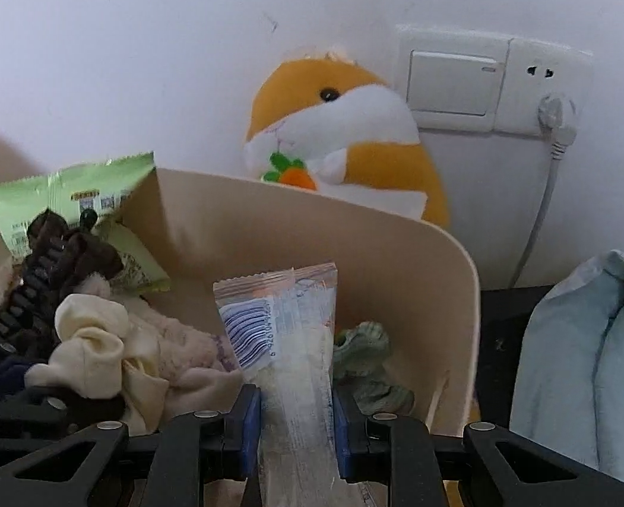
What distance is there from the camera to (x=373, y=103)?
262 mm

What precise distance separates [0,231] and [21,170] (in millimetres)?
174

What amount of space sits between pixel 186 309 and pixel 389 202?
0.166 metres

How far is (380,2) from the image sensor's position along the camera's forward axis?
0.906 ft

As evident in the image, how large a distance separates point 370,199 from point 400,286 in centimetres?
5.3

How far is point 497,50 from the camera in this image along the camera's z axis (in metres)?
0.294

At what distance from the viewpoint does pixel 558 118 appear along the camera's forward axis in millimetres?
310

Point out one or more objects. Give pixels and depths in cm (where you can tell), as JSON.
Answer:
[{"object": "beige bin", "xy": [300, 223], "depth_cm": 25.5}, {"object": "orange hamster plush", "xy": [341, 127], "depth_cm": 25.8}, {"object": "clear plastic packet", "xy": [294, 341]}, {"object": "wall socket", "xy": [535, 88], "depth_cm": 31.5}]

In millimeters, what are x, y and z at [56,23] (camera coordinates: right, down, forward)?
(-191, -182, 264)

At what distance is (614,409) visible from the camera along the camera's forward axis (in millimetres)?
285

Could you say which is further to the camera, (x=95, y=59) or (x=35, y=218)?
(x=95, y=59)

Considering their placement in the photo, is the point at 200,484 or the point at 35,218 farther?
the point at 35,218

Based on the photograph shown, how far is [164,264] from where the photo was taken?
322mm

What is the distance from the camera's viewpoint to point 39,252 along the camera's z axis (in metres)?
0.198

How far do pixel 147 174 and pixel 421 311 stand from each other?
18.5 cm

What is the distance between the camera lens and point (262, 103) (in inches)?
11.03

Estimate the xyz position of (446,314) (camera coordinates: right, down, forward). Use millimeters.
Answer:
(69, 30, 220)

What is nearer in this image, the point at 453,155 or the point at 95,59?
the point at 95,59
